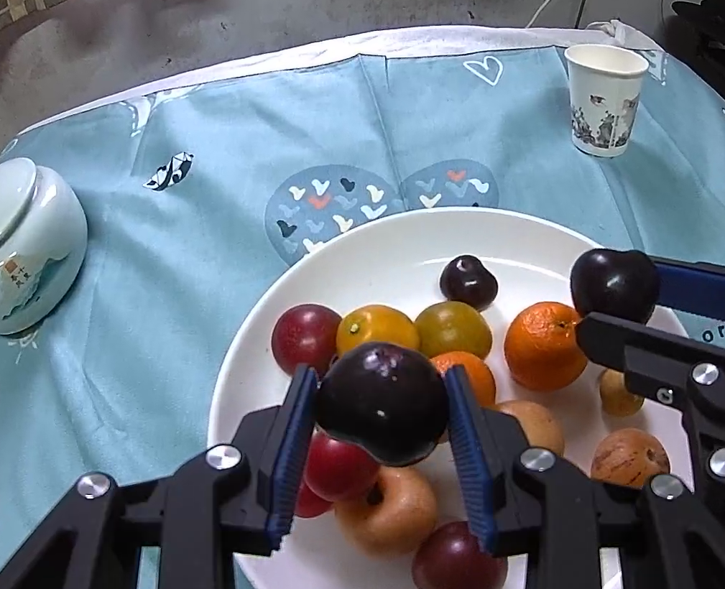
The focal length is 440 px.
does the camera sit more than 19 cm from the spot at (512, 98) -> yes
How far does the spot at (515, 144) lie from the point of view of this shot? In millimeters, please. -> Around 331 mm.
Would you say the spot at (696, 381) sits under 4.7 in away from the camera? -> yes
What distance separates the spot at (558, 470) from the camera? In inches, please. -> It's 2.9 in away.
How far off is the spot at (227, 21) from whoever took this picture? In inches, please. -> 30.2 in or so.
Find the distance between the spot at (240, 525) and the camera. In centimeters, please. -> Depth: 6.7 cm.
